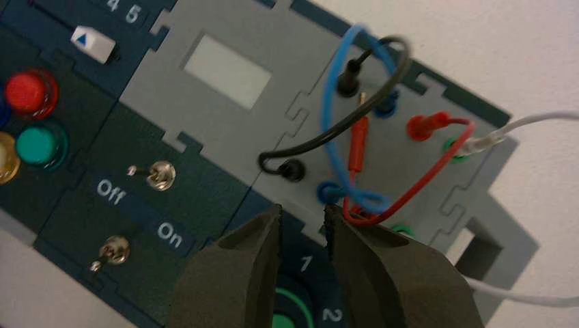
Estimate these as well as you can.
Operator: Need the farther of the spot at 277,310 and the spot at 233,197 from the camera.
Robot: The spot at 233,197.
Operator: Estimate how far from the lens the spot at 440,143 is. (Unit: cm)
Robot: About 15.6 centimetres.
Operator: In this picture, how far from the camera is the spot at 138,16? (Unit: cm)
Robot: About 17.5 centimetres.
Operator: In this picture, how far from the camera is the spot at 384,223? (Unit: cm)
Robot: About 15.8 centimetres.
